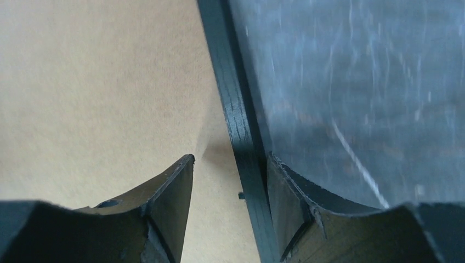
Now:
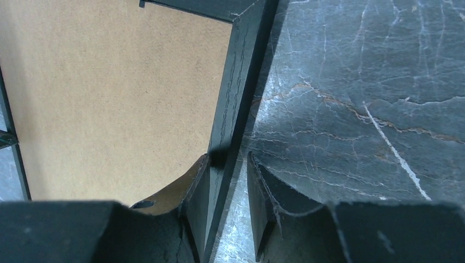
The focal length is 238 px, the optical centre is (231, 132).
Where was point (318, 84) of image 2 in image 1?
[297, 105]
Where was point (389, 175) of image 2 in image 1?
[354, 185]
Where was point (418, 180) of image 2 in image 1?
[377, 189]
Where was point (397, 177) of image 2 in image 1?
[361, 186]
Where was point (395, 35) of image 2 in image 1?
[355, 69]
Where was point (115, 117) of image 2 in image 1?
[102, 130]
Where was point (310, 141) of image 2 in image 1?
[288, 155]
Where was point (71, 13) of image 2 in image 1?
[71, 30]
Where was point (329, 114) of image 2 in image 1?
[304, 131]
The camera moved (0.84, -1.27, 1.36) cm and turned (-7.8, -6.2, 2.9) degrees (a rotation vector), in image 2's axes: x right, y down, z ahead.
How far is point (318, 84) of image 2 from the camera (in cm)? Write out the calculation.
Same point in image 1: (297, 105)
Lens distortion: small
Without the rotation = (297, 105) rotated by (7.8, 6.2, -2.9) degrees = (326, 66)
Shift in y = 66 − 84 = -18 px
Pixels from centre = 66 − 132 = -66 px
Depth = (focal length × move down − pixels from centre × move ahead) ÷ shift = (238 × (-1.27) − (-66) × 1.36) ÷ (-18) = (-302.26 − (-89.76)) ÷ (-18) = -212.5 ÷ (-18) = 11.8 cm
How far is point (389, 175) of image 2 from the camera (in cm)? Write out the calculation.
Same point in image 1: (354, 185)
Lens distortion: small
Without the rotation = (354, 185) rotated by (7.8, 6.2, -2.9) degrees = (388, 147)
Shift in y = 147 − 175 = -28 px
Pixels from centre = 147 − 132 = 15 px
Depth = (focal length × move down − pixels from centre × move ahead) ÷ shift = (238 × (-1.27) − 15 × 1.36) ÷ (-28) = (-302.26 − 20.4) ÷ (-28) = -322.66 ÷ (-28) = 11.5 cm
